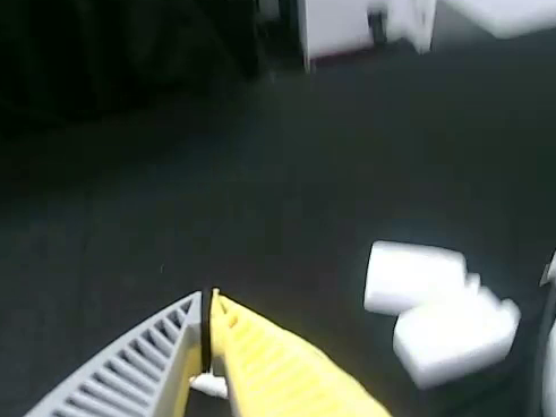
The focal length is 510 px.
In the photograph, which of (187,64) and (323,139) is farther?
(187,64)

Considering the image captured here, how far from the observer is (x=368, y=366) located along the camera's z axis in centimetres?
25.9

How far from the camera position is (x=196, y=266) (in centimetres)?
30.8

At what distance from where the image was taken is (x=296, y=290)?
0.956 ft

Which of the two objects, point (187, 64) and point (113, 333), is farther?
point (187, 64)

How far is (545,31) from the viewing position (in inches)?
17.88

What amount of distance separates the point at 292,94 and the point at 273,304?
19.9 cm

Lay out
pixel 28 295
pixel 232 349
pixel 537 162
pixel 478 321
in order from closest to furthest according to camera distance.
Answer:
pixel 232 349 → pixel 478 321 → pixel 28 295 → pixel 537 162

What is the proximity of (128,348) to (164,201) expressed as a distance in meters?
0.257

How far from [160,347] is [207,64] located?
1.315 ft

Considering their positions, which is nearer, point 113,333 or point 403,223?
point 113,333

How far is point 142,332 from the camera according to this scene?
104mm

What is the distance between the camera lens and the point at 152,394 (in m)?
0.088

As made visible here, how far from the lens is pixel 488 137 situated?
36.7 cm

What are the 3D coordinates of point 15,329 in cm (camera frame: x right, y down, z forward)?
(-15.3, 7.0, 28.9)

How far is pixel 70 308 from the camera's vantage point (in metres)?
0.295

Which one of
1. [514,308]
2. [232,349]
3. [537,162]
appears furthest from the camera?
[537,162]

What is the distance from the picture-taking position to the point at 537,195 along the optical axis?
328 mm

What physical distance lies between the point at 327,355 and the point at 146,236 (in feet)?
0.458

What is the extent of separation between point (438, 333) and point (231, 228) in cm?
13.9

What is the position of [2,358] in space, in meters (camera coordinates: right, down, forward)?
(-0.153, 0.084, 0.276)

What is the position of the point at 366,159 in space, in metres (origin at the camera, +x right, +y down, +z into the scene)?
(0.060, -0.034, 0.361)

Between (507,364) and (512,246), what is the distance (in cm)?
7.4
